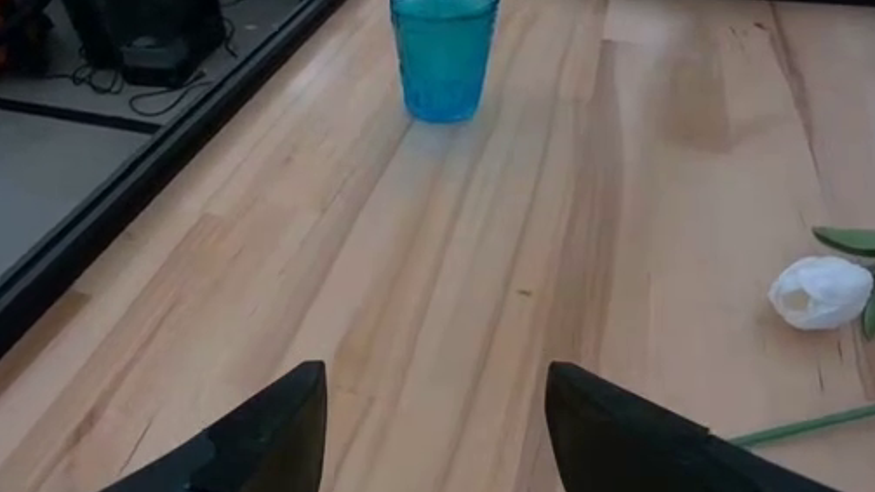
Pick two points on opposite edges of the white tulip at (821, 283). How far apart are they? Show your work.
Real span ≈ 3.1 cm
Edge pixels: (821, 258), (821, 329)
Span in pixels = 329 - 258 = 71 px
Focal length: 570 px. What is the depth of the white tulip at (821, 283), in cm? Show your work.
Depth = focal length · real span / span in pixels = 570 · 3.1 / 71 = 24.9 cm
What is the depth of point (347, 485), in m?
0.221
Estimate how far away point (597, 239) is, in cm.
30.9
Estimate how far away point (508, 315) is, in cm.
27.6
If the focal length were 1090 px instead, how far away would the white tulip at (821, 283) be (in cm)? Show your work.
Depth = focal length · real span / span in pixels = 1090 · 3.1 / 71 = 47.6 cm
